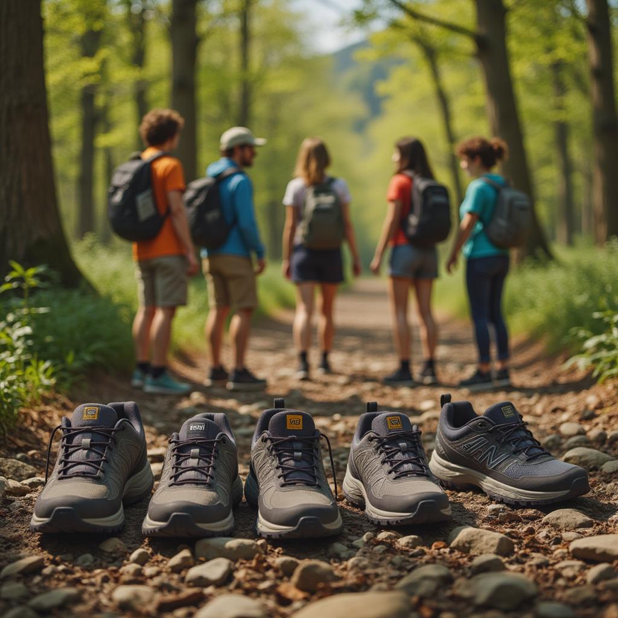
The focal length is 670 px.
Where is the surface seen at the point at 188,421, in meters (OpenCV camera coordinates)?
(-0.52, 0.48, 2.88)

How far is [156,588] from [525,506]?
1.63m

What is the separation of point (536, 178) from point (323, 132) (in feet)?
37.4

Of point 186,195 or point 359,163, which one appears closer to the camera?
point 186,195

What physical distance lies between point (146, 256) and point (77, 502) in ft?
11.2

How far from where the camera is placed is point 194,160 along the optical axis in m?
11.2

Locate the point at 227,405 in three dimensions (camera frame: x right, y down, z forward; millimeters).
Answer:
(-668, 791, 5477)

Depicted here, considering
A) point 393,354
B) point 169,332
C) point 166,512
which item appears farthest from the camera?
point 393,354

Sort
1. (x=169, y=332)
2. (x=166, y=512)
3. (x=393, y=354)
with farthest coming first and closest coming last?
(x=393, y=354) → (x=169, y=332) → (x=166, y=512)

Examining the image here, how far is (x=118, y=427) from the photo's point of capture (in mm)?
2836

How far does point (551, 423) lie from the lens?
15.0 feet

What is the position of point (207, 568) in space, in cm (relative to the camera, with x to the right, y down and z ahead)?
(-35, 88, 229)

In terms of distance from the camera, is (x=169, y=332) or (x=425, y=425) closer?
(x=425, y=425)

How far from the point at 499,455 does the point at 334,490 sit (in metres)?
0.81

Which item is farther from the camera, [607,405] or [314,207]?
[314,207]

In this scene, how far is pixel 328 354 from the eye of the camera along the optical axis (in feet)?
23.1

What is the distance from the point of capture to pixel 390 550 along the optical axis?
2529mm

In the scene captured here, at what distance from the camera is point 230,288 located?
6.09 meters

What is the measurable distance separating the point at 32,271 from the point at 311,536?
121 inches

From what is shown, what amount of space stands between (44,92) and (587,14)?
9.01m

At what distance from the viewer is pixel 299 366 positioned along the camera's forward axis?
6.73 meters

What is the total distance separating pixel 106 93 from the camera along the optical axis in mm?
17641

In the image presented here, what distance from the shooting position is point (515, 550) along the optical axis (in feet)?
8.29
